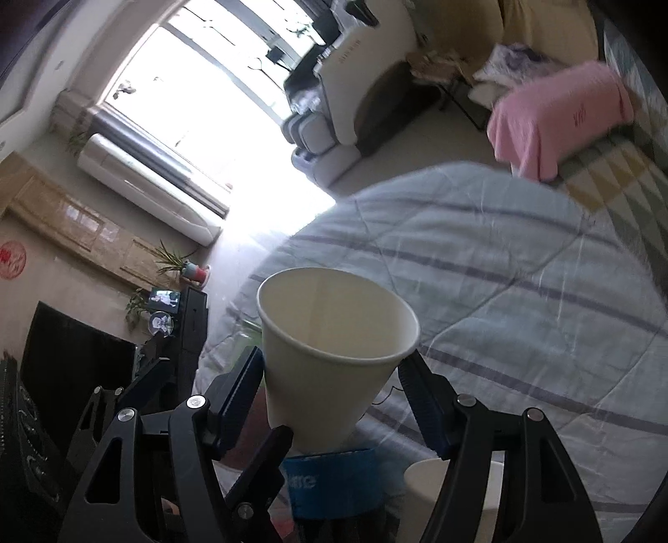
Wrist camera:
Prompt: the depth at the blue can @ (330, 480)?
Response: About 11.8 centimeters from the camera.

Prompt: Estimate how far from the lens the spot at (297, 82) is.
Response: 136.8 centimeters from the camera.

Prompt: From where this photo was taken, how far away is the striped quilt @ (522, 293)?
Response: I'd say 14.5 centimeters.

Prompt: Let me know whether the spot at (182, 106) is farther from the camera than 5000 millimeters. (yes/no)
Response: no

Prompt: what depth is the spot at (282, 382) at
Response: Roughly 9.3 centimeters.

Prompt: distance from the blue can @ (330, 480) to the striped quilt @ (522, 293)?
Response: roughly 17.6 centimeters

